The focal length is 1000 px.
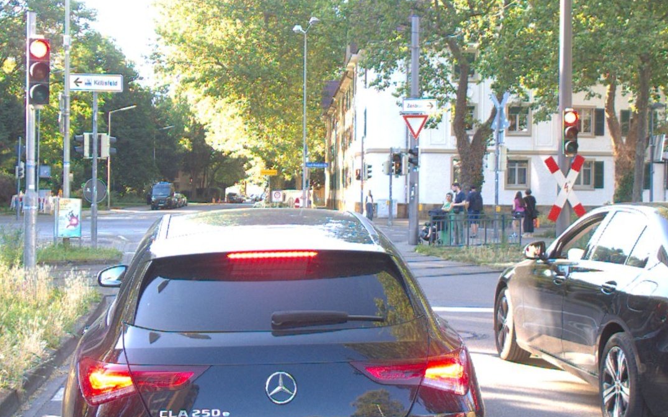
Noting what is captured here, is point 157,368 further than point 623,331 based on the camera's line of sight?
No

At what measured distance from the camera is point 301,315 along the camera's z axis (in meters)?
3.73

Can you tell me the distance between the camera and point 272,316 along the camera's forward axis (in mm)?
3831

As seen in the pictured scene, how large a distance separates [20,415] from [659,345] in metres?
4.34

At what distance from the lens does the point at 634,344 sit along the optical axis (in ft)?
20.9

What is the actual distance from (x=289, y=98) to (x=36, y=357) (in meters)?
55.8

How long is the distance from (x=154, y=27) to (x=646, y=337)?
219 ft

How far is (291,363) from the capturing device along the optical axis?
3.58 metres

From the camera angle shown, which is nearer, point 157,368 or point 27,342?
point 157,368

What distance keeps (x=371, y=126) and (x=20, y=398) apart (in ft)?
172

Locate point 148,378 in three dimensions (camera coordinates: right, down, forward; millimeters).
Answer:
(-676, 592, 3626)

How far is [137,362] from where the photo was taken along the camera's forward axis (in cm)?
373

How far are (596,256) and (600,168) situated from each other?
54.8 metres

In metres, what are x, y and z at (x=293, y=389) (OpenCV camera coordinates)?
(-0.14, 0.61, 3.53)

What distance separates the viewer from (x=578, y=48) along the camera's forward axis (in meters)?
33.9

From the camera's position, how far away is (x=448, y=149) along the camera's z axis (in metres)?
58.9

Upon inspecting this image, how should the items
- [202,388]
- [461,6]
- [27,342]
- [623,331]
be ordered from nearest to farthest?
[202,388] < [623,331] < [27,342] < [461,6]

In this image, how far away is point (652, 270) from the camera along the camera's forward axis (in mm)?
6409

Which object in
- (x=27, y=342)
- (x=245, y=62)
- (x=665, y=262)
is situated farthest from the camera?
(x=245, y=62)

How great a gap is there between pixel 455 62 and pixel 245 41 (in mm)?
16371

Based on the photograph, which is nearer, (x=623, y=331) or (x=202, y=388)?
(x=202, y=388)

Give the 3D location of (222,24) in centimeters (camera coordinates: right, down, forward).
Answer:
(-686, -1080, 6122)

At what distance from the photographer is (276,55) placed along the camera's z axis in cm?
6408
